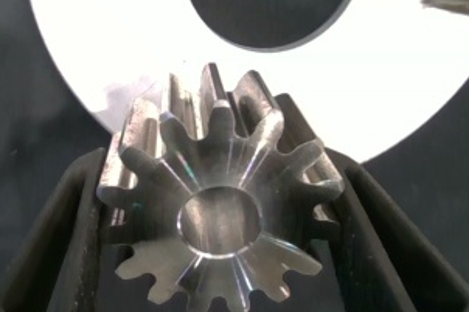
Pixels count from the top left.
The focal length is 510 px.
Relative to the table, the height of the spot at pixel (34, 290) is 89 millimetres.
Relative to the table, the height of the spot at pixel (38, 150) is 0 millimetres.
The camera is 157 millimetres above the table.
